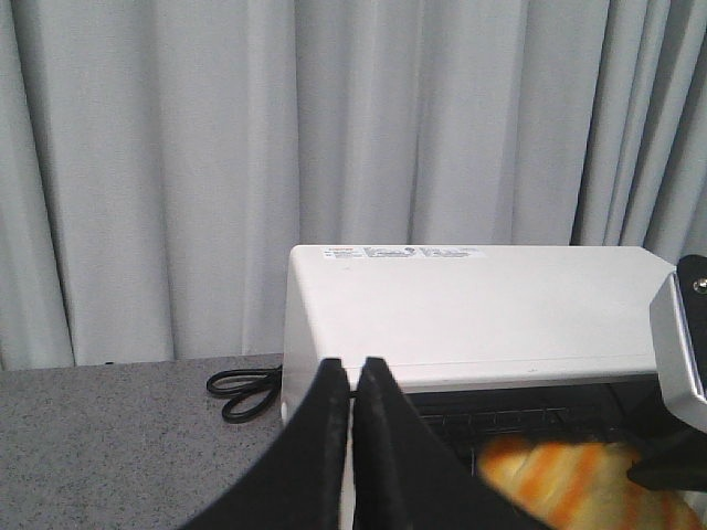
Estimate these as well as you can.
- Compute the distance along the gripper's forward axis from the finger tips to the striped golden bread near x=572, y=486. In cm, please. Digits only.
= 17.5
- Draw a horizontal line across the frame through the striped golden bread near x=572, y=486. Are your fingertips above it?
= yes
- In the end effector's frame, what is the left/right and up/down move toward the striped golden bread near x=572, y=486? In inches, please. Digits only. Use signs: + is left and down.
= -5.6, 7.7
